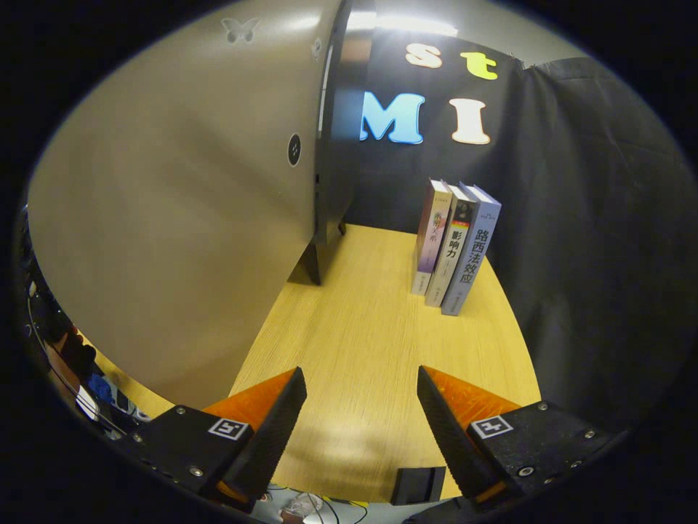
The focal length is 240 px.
Given the spot at (241, 377) and the spot at (230, 319), the farther one from the lens is the spot at (241, 377).
Given the spot at (206, 295) and the spot at (319, 207), the farther one from the lens is the spot at (319, 207).
Given the spot at (451, 223) and the spot at (206, 309), the farther one from the lens is the spot at (451, 223).
The vector from the spot at (206, 295) to the spot at (451, 223) has a length of 12.3 inches.
A straight line from the spot at (515, 300) to the spot at (319, 207) would be 28.4 inches long.
The straight-line distance between the spot at (206, 309) and the spot at (241, 377) is 7.6 inches.
